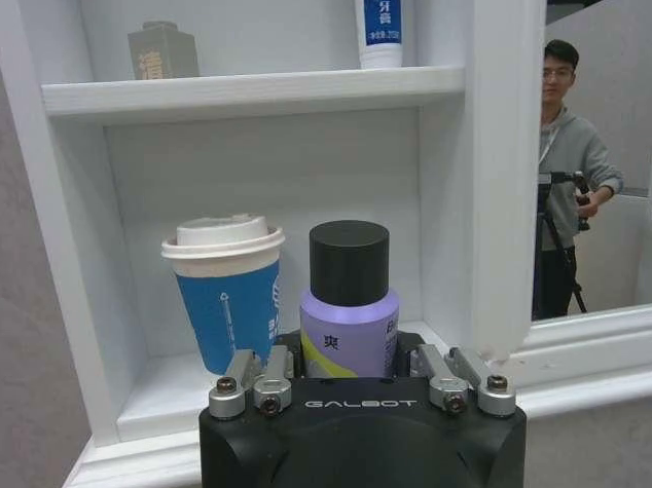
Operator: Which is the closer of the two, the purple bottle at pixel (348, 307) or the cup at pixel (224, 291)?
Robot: the purple bottle
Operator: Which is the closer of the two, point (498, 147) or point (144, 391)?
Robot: point (498, 147)
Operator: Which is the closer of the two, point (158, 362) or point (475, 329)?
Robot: point (475, 329)
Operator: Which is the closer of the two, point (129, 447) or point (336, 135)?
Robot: point (129, 447)
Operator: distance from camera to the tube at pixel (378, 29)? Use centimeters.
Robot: ~28.7cm
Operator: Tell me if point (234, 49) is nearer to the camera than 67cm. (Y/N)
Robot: Y
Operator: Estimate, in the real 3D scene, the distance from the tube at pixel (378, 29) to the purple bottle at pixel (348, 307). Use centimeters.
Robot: ~21.5cm
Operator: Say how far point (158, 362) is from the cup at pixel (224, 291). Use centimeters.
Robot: ~13.3cm
